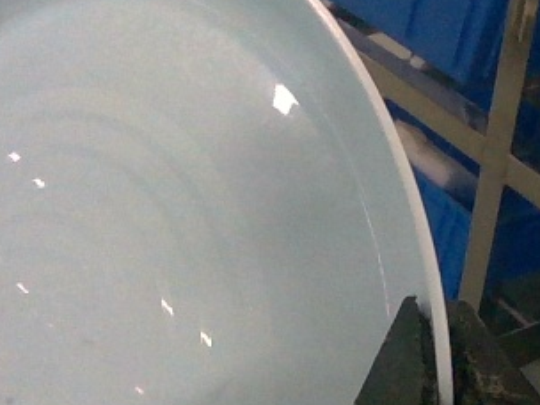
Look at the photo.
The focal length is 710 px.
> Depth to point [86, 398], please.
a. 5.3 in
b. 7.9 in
a. 5.3 in
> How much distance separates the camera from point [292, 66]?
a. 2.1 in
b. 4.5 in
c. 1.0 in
b. 4.5 in
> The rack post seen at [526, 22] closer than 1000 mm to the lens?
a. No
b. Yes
b. Yes
